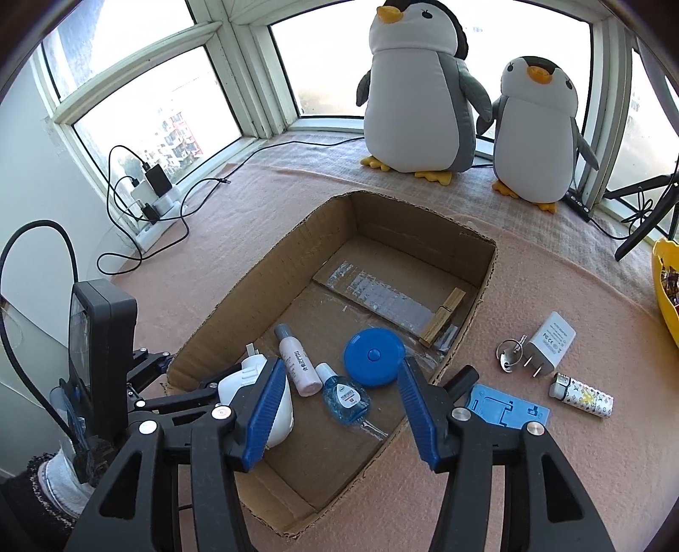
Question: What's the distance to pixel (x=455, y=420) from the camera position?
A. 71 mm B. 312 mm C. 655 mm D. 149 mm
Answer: A. 71 mm

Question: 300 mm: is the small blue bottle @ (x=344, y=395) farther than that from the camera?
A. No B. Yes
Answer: A. No

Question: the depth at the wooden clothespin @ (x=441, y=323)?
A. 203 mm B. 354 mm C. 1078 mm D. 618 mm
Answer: A. 203 mm

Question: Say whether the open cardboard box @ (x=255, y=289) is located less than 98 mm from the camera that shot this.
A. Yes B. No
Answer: B. No

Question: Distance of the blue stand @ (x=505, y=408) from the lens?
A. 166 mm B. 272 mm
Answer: A. 166 mm

